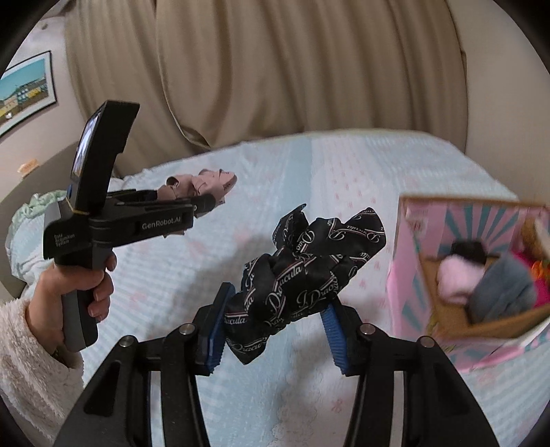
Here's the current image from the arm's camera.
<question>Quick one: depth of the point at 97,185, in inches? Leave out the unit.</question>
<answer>3.8</answer>
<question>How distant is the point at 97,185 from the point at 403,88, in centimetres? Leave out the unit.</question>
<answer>105.4</answer>
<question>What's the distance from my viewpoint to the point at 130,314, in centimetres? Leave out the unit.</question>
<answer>28.2</answer>
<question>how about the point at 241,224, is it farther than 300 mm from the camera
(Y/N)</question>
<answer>Y</answer>
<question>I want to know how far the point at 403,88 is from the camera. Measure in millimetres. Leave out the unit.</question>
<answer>628</answer>
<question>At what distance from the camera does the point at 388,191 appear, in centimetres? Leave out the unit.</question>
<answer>38.4</answer>
